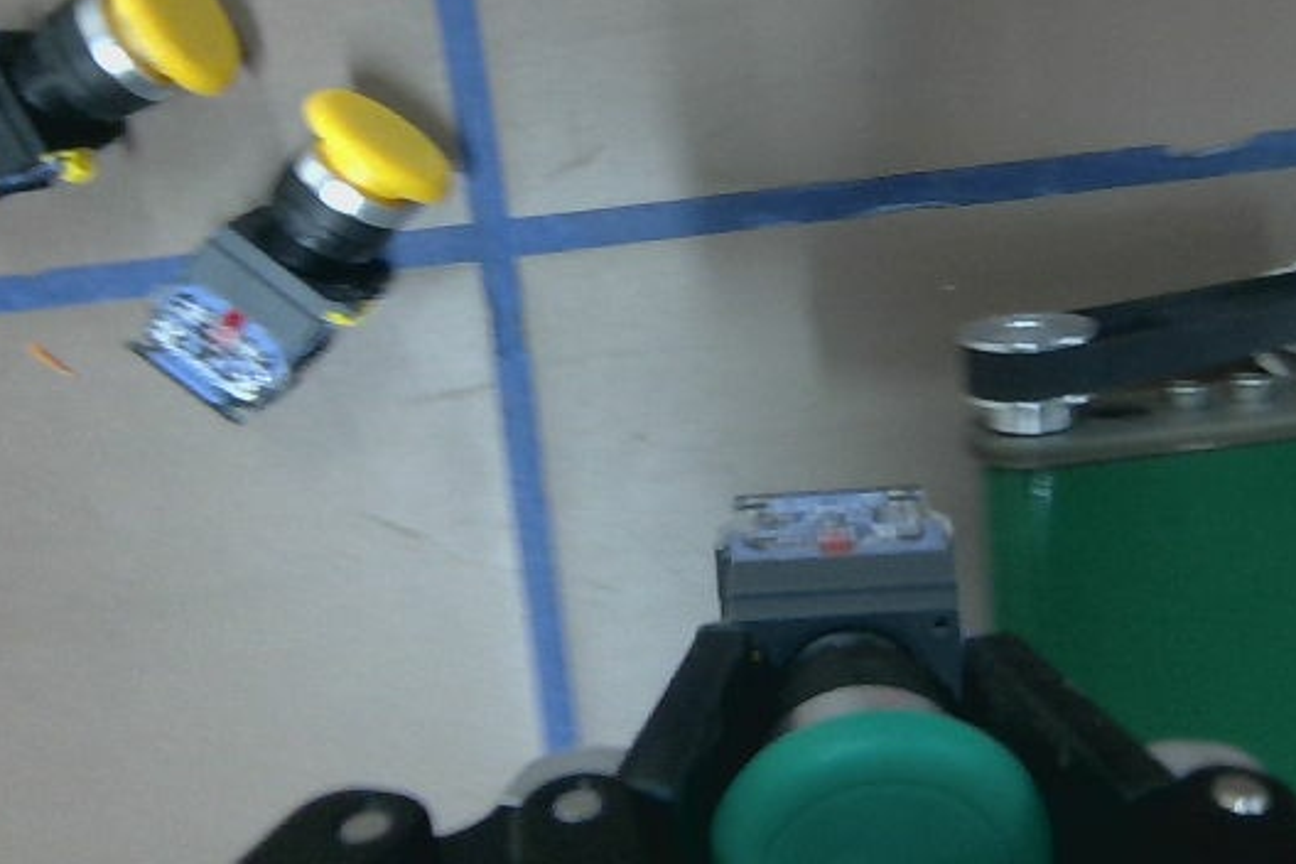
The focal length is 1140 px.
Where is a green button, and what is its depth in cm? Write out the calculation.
Location: (870, 789)
Edge pixels: (732, 787), (1032, 787)
Apparent size = 1032 - 732 = 300 px
Physical size ~ 3.0 cm
Distance = focal length * physical size / apparent size = 1140 * 3.0 / 300 = 11.4 cm
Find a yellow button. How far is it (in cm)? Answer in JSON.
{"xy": [165, 15], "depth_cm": 25.3}
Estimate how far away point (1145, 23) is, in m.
0.29
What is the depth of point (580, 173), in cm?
29.2
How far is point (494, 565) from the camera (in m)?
0.31
